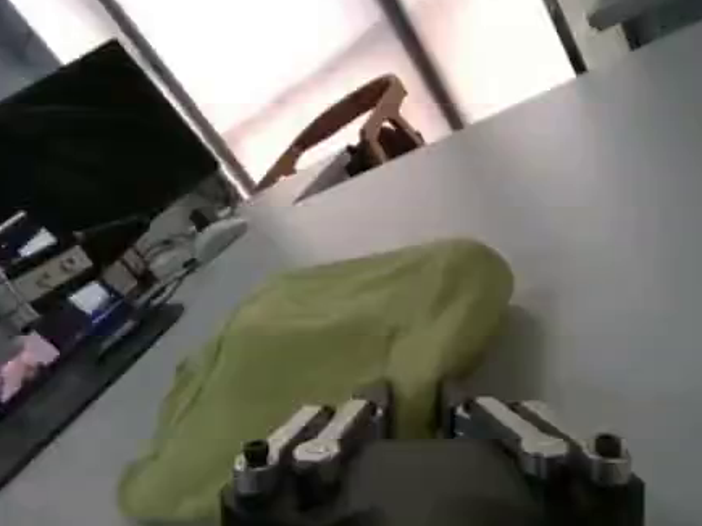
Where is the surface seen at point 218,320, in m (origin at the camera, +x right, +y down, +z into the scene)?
(-0.146, 0.064, 0.610)

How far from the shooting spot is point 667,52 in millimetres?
435

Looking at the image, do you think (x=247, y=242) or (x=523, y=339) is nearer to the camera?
(x=523, y=339)

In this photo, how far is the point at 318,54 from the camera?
2102 millimetres

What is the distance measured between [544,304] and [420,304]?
0.066m

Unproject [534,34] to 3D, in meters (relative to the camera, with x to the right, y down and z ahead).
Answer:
(0.561, -0.693, 1.596)

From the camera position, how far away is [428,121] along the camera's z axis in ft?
6.604

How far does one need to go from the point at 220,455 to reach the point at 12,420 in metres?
0.642

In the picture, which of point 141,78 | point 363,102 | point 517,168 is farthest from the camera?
point 363,102

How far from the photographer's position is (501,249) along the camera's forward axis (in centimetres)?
34.7

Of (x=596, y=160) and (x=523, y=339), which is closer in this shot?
(x=523, y=339)

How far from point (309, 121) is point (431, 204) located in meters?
1.947

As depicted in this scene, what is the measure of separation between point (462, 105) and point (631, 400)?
5.987 feet

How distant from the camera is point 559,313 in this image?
0.258 metres

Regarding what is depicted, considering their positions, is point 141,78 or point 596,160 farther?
point 141,78

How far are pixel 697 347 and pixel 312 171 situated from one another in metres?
0.864

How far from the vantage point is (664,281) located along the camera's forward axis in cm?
23.1

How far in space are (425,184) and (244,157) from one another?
2.249m

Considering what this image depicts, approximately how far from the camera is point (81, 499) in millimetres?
443

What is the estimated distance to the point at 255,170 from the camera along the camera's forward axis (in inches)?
106.23

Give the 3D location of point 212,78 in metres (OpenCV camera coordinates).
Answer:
(-0.605, -0.814, 2.453)

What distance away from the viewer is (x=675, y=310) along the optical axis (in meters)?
0.212

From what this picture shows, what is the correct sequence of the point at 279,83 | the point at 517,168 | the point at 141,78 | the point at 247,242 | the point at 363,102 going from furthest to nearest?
the point at 279,83 > the point at 363,102 > the point at 141,78 > the point at 247,242 > the point at 517,168
